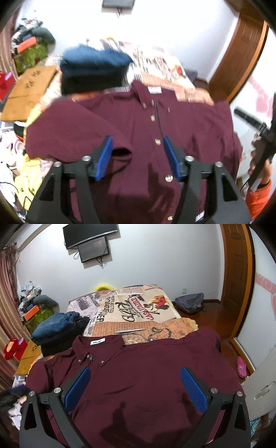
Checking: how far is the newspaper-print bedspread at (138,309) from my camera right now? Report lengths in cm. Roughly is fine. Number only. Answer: 61
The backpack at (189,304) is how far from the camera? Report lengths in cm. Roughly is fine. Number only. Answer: 126
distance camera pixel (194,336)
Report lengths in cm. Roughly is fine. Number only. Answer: 25
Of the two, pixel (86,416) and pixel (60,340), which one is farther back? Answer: pixel (60,340)
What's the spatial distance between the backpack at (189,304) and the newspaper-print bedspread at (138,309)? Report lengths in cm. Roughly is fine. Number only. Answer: 102
